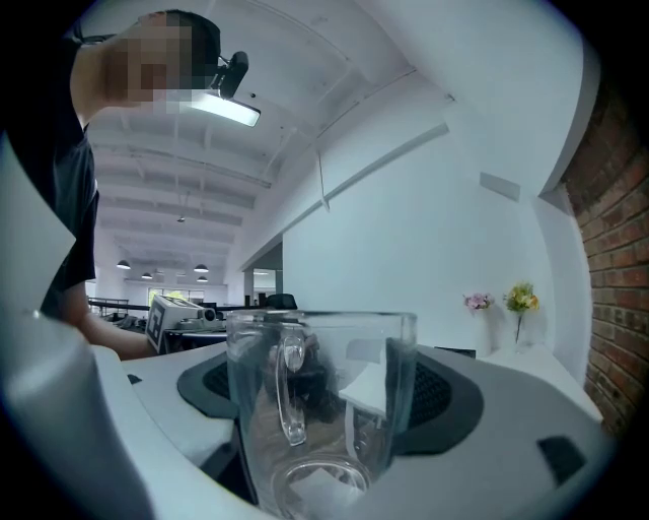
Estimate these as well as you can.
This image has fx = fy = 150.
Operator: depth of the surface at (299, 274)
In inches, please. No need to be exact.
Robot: 72 in.
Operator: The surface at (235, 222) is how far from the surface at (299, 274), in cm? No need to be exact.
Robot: 380 cm.
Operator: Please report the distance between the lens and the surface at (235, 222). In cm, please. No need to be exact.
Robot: 434 cm.
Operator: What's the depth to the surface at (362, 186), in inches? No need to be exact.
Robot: 49 in.
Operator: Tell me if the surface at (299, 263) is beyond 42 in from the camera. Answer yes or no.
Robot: Yes.
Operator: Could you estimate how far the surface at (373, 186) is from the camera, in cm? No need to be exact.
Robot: 115 cm.
